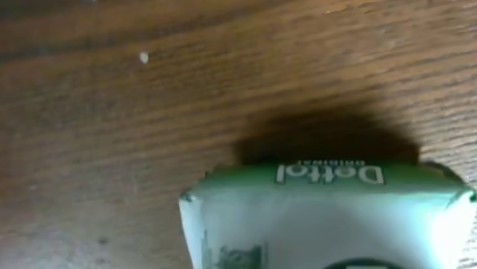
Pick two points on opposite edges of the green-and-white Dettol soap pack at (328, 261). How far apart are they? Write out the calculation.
True size ≈ 4.9 cm
Edges: (192, 261), (457, 261)
Size in the image = 457 − 192 = 265 px
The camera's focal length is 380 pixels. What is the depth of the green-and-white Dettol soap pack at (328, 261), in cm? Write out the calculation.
Distance from the camera = focal length × true size ÷ size in the image = 380 × 4.9 ÷ 265 = 7.0 cm
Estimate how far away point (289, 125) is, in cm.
9.3
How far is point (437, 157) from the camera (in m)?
0.093
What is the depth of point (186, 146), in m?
0.095
